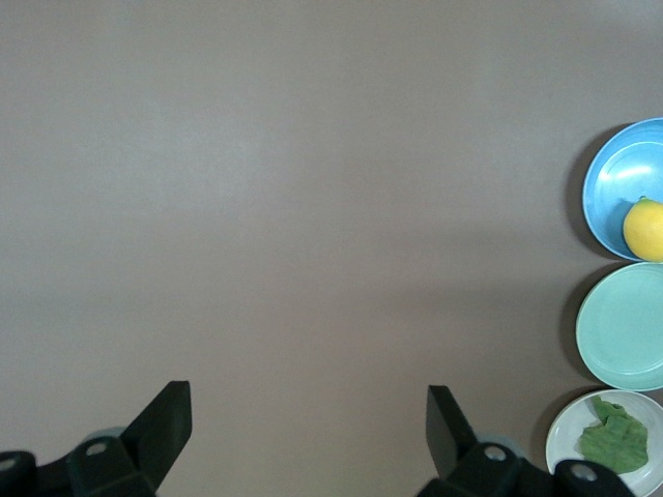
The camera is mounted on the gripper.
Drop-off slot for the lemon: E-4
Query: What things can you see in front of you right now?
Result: I can see a blue dish with a yellow lemon, an empty pale green plate, and a white dish holding a green leafy item, all on a grey surface.
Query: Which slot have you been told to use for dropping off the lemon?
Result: The lemon should go to slot E-4.
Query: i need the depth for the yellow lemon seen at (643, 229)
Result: approx. 21.0 inches
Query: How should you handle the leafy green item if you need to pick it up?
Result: Pinch it gently with light force so the soft leaf doesn't tear or get crushed.
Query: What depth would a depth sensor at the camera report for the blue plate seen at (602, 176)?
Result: approx. 22.3 inches
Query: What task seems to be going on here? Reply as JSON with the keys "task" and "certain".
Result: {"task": "moving food items between dishes", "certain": false}
